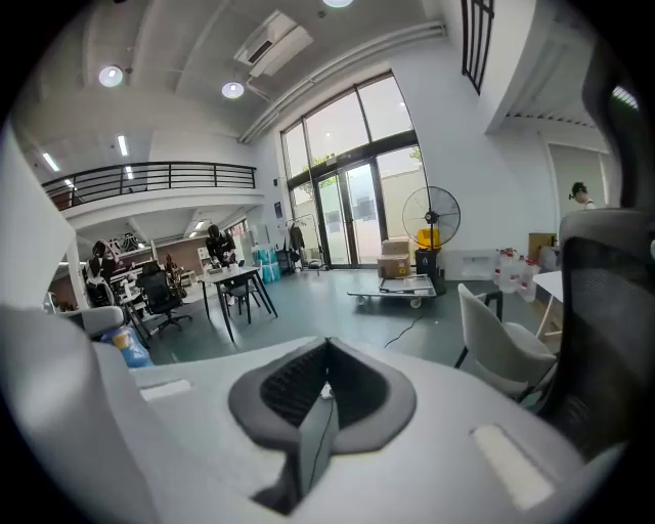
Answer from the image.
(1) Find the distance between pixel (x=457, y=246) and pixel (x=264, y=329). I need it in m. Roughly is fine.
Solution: 3.2 metres
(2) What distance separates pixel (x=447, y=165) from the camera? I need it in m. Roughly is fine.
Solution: Its depth is about 2.0 metres.
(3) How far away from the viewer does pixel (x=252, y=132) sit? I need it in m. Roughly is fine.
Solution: 4.0 metres from the camera.
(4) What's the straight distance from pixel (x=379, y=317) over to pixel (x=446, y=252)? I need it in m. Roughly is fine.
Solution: It comes to 1.7 metres.
